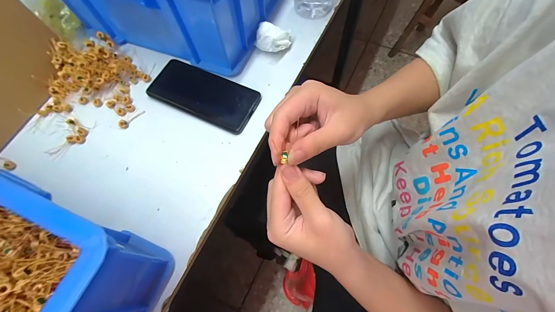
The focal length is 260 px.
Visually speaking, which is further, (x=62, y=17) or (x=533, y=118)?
(x=62, y=17)

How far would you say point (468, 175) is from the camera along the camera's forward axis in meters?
0.241

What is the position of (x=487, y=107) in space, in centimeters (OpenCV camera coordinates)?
(17.9, -4.2, 22.3)

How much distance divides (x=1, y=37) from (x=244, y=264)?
0.876 meters

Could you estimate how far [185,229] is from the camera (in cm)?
32.3

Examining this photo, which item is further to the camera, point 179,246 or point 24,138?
point 24,138

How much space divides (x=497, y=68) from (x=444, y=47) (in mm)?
94

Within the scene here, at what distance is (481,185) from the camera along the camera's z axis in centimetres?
21.6

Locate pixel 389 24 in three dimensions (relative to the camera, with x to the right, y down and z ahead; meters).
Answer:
(0.588, -0.694, 1.380)

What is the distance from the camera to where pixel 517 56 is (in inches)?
9.16

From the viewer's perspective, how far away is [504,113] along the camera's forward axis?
0.217 metres

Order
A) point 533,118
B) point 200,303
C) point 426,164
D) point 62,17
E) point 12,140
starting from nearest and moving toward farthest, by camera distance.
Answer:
point 533,118
point 426,164
point 12,140
point 62,17
point 200,303

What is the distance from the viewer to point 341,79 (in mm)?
1372

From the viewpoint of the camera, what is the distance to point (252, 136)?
366mm

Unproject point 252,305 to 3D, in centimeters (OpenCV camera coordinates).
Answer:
(-8.8, 51.4, 90.1)

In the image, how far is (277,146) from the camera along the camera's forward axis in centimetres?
23.1

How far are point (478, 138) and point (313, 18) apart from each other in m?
0.328

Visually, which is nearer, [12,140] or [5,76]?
[12,140]

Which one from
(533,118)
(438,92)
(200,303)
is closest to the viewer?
(533,118)

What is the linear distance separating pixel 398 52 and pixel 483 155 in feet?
4.034

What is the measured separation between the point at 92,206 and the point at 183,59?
0.824 feet

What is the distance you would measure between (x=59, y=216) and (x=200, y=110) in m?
0.227

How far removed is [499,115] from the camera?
0.220 metres
